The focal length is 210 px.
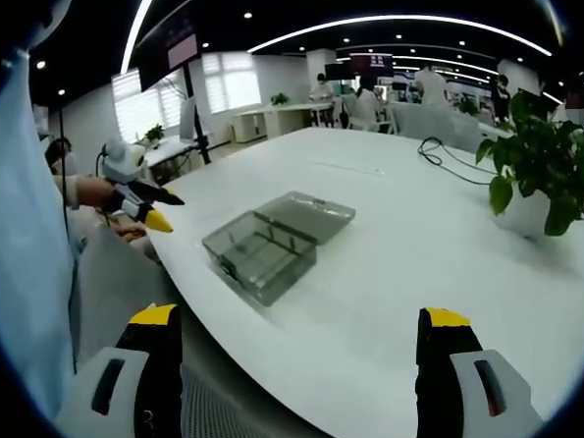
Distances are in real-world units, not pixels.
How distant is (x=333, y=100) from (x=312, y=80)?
197.6cm

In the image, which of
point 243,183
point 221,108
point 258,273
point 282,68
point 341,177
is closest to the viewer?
point 258,273

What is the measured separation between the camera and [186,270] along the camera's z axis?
13.45 inches

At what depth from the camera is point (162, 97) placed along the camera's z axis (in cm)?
333.8

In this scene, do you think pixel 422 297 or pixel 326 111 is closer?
pixel 422 297

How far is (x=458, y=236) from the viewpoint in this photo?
12.11 inches

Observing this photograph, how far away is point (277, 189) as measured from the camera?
1.863 ft

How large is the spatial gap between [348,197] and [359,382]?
39.3 cm

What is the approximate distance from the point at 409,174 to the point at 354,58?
2.525 m

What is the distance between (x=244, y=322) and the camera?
24.7 centimetres

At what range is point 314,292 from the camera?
276 millimetres

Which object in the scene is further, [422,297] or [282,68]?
[282,68]

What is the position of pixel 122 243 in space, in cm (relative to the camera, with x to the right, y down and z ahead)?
(-31.0, 4.4, 28.3)

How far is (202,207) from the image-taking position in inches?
21.19

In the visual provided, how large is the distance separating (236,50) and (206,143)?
497.0cm

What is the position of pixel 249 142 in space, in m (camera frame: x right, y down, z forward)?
(-1.005, -1.788, 4.604)

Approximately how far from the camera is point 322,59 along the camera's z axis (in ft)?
14.115
